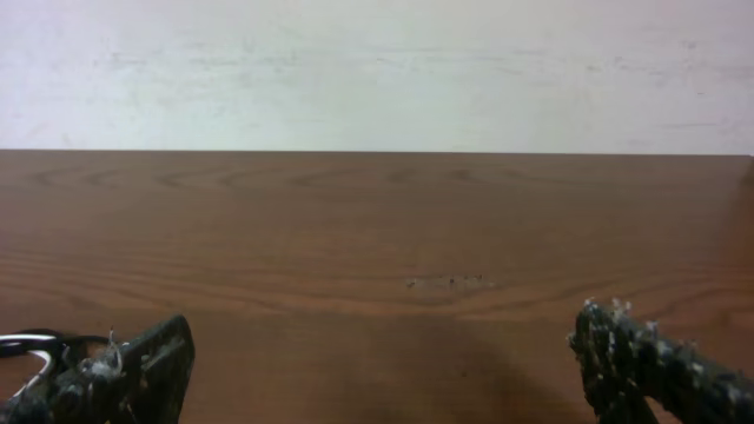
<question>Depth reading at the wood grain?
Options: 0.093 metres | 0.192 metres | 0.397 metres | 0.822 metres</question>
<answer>0.397 metres</answer>
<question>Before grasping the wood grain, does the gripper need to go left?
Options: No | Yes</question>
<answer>Yes</answer>
